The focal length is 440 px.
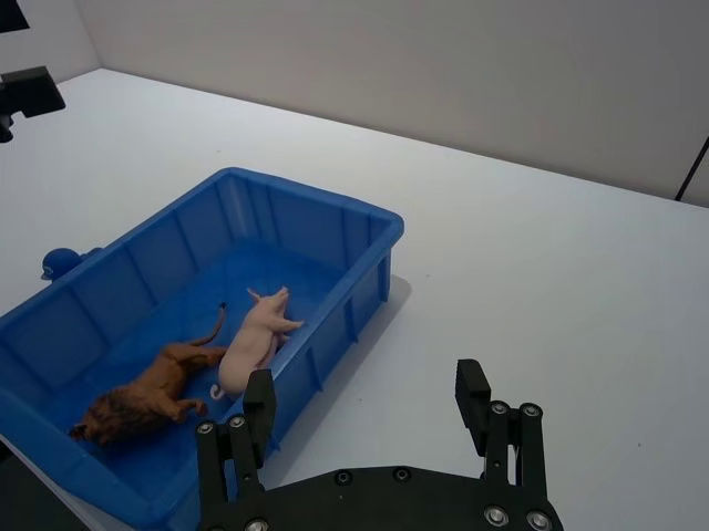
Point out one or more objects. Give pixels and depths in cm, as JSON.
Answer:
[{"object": "small blue toy", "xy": [55, 264], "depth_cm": 34.6}]

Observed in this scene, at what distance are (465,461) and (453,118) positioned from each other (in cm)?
39.5

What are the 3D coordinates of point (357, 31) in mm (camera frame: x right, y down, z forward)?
(5, -278, 512)

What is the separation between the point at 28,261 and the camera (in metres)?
0.412

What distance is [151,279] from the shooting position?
0.341 m

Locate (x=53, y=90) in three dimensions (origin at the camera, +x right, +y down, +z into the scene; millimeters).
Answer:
(-141, -83, 204)

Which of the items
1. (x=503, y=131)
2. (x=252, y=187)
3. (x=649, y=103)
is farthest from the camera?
(x=503, y=131)

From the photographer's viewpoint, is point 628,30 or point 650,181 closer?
point 628,30

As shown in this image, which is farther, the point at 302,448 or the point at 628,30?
the point at 628,30

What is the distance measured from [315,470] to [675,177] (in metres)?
0.439

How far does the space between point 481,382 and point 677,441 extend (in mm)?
188

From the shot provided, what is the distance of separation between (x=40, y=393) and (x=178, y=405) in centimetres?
10.1

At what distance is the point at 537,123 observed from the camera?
471mm

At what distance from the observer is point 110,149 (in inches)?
22.39

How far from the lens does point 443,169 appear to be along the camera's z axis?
49.7cm

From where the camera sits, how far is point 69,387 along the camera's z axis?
11.90 inches

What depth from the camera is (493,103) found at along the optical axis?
482 millimetres

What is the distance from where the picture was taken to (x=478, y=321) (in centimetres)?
33.6
